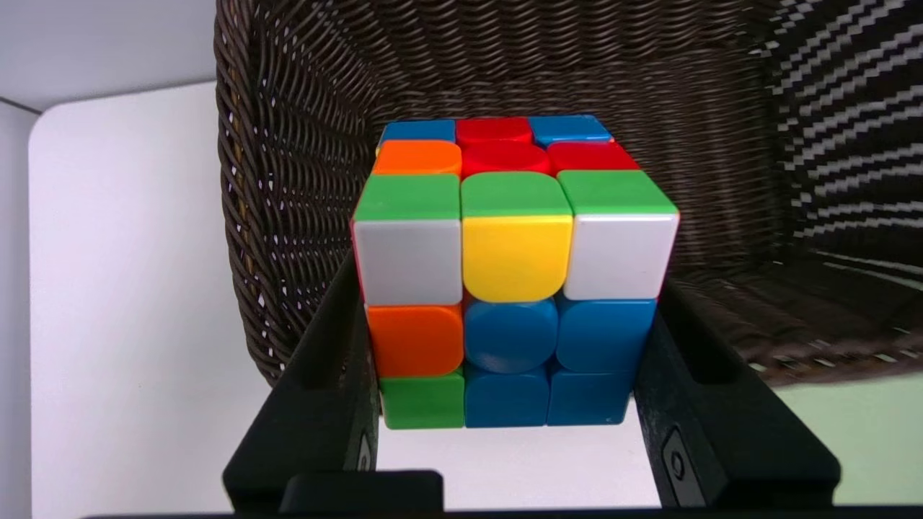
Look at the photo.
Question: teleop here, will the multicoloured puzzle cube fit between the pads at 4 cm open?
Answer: no

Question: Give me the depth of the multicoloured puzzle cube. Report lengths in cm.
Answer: Close to 8.5 cm.

